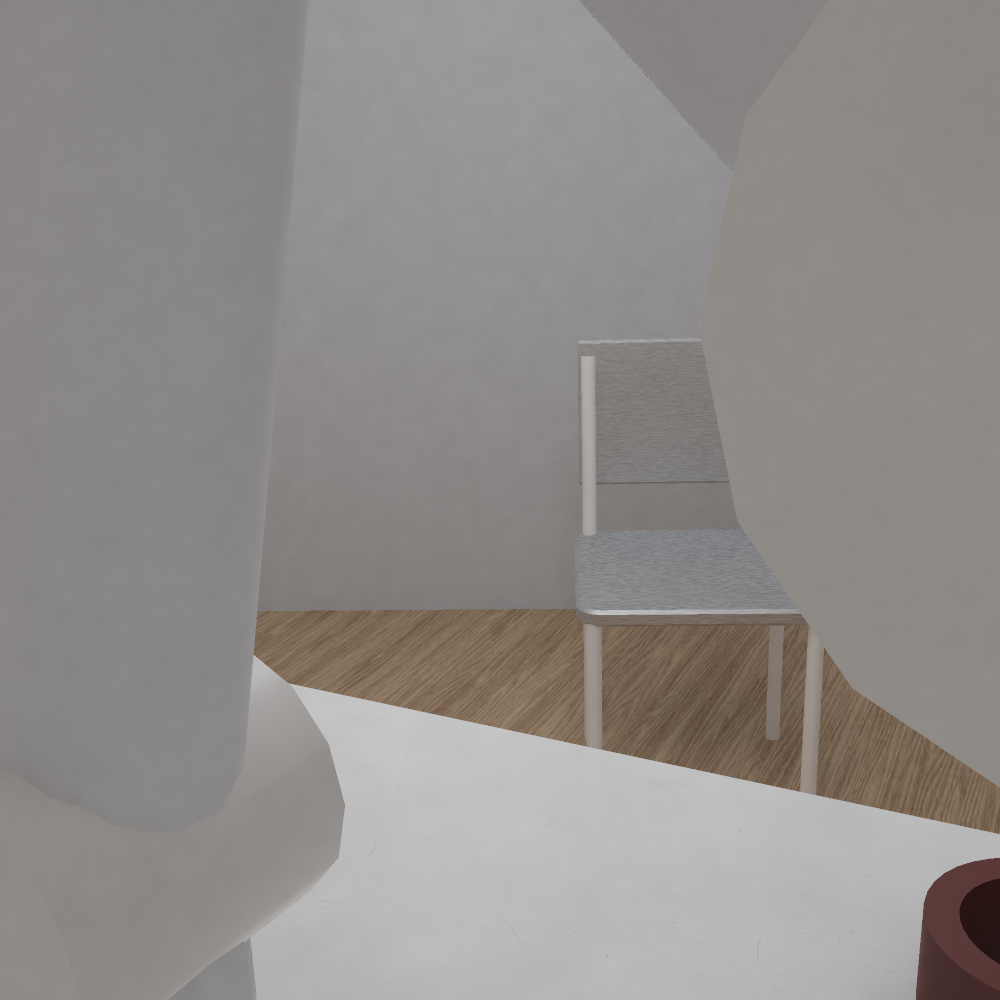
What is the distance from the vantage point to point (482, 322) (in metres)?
3.05

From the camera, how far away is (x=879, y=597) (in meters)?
0.14

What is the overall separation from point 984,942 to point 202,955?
374mm

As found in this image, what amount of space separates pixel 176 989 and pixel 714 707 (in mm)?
2414

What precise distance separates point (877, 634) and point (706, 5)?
86mm

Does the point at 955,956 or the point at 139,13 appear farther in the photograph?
the point at 955,956

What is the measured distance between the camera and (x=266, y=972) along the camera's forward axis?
23.28 inches

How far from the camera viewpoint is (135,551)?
33.1cm

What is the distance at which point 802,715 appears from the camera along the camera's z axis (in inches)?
105.25

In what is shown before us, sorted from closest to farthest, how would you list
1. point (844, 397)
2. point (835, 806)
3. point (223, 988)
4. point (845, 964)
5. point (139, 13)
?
point (844, 397), point (139, 13), point (223, 988), point (845, 964), point (835, 806)

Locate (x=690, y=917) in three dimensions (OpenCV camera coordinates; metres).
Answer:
(0.096, 0.211, 0.621)

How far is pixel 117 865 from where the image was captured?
1.191ft

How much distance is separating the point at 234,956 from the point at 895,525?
353mm

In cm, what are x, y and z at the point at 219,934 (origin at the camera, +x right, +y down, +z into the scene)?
(-9.1, 14.1, 39.8)

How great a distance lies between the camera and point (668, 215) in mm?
2947

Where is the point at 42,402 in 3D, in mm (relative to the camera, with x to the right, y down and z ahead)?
(-117, -25, 313)

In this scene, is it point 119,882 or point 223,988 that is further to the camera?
point 223,988

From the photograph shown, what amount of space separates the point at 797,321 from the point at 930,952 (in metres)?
0.47

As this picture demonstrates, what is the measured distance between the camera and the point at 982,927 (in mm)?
571

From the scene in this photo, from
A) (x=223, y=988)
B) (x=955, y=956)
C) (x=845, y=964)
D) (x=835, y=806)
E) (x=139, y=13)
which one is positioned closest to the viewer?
(x=139, y=13)

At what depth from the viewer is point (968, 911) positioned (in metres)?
0.56

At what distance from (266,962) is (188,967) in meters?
0.22

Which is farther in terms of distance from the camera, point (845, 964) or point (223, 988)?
point (845, 964)
